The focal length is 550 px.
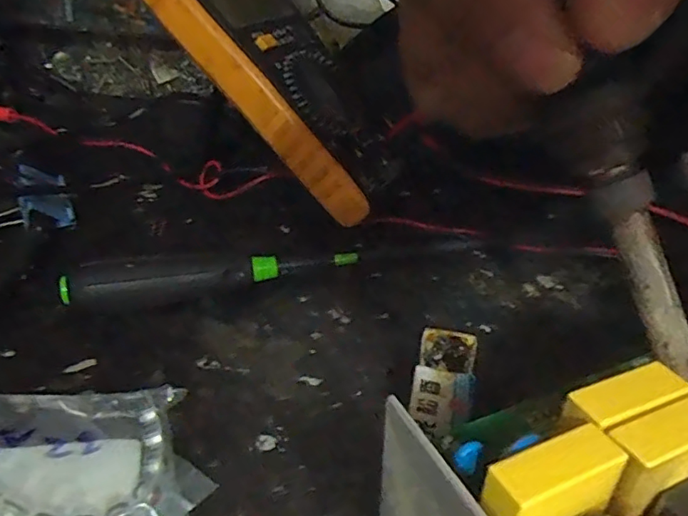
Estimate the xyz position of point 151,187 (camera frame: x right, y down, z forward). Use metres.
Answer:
(-0.124, -0.045, 0.348)

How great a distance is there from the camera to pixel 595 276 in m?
0.276

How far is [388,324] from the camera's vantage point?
0.248 metres

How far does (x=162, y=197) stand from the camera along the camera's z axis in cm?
33.8

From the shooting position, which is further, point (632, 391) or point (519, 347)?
point (519, 347)

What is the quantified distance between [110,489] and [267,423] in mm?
58

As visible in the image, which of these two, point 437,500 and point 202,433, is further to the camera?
point 202,433

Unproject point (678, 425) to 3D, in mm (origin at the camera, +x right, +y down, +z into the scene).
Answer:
(67, 34, 114)

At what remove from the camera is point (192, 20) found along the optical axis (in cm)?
26.9

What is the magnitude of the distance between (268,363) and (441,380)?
0.073m

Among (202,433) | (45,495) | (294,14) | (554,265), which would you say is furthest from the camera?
(294,14)

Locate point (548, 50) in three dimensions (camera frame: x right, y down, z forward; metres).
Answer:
(0.040, -0.040, 0.111)

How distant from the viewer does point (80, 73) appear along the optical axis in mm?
470

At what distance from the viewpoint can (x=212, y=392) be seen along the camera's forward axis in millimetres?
216

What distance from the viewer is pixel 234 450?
0.195m

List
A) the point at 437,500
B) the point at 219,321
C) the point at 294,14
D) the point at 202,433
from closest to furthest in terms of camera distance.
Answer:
the point at 437,500 < the point at 202,433 < the point at 219,321 < the point at 294,14

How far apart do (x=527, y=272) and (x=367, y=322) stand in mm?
89

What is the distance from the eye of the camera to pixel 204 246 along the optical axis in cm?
30.9

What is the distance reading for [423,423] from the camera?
0.601 ft

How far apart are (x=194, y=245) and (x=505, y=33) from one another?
0.233 meters

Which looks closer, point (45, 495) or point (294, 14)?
point (45, 495)

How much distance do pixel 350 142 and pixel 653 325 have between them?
7.80 inches

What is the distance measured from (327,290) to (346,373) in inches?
2.02
